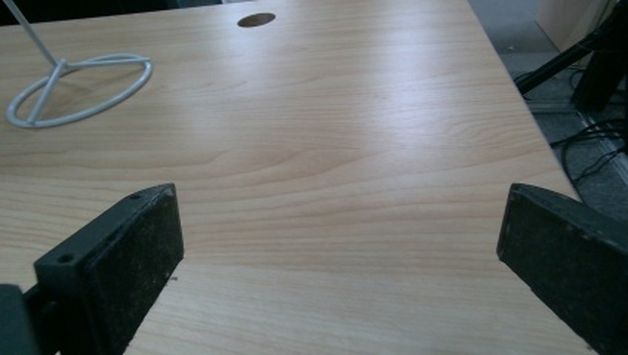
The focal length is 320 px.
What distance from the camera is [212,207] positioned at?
0.608ft

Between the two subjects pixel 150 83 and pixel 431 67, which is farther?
pixel 150 83

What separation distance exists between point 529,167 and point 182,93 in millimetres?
271

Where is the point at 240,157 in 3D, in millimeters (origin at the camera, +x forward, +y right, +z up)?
(214, -48, 13)

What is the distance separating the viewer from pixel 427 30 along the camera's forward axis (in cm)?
31.7

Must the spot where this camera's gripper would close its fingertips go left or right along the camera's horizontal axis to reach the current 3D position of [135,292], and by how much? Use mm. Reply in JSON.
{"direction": "left", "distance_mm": 48}

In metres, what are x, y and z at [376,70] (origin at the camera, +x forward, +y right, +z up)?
(0.273, 0.054, 0.091)

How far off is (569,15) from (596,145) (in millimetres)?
780

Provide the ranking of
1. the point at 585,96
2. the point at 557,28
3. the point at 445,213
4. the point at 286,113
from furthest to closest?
the point at 557,28
the point at 585,96
the point at 286,113
the point at 445,213

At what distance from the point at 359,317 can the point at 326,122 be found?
0.138 metres

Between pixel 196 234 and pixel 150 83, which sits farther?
pixel 150 83

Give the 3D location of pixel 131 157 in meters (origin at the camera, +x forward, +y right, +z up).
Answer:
(0.231, -0.131, 0.014)

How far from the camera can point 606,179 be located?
986mm

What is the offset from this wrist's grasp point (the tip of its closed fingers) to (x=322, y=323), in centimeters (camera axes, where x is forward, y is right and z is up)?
(2.0, -0.5, -5.4)

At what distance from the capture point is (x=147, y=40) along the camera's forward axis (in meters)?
0.408

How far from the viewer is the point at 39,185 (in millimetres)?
222

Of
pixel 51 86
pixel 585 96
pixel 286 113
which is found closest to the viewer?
pixel 286 113

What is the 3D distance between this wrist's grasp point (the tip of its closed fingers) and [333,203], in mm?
64

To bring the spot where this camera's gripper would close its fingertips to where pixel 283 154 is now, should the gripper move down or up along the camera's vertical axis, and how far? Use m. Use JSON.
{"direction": "up", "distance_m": 0.021}

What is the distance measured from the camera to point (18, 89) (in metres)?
0.350

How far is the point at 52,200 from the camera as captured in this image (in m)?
0.209

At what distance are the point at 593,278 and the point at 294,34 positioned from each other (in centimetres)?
34.7

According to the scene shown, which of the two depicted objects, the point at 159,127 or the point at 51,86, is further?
the point at 51,86

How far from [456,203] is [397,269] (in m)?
0.050

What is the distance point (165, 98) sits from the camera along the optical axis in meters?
0.288

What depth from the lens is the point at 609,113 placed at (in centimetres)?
119.1
